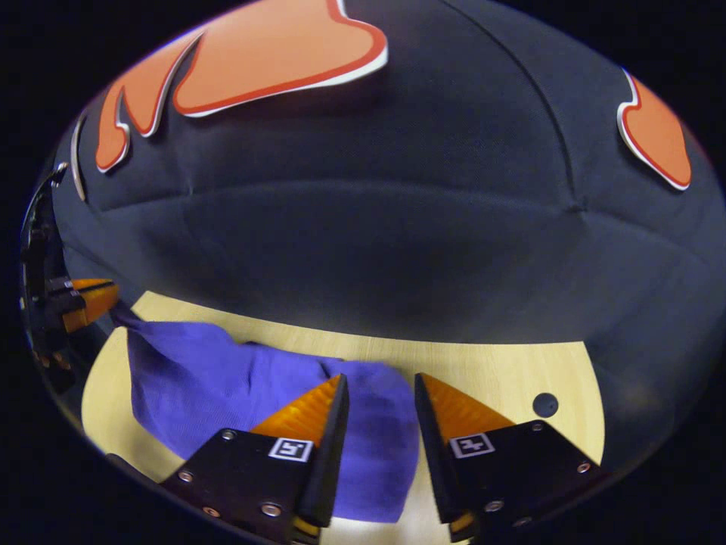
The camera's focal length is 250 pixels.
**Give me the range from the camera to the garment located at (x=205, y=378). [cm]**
Roughly 31.4 cm.

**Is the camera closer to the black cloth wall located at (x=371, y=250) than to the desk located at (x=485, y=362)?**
Yes.

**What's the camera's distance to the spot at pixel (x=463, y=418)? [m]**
Roughly 0.083 m.

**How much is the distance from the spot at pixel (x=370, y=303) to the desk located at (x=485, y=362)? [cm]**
Roughly 23.6 cm.

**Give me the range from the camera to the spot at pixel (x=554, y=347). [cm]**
Roughly 34.7 cm.

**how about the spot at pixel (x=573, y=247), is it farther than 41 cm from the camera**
No.

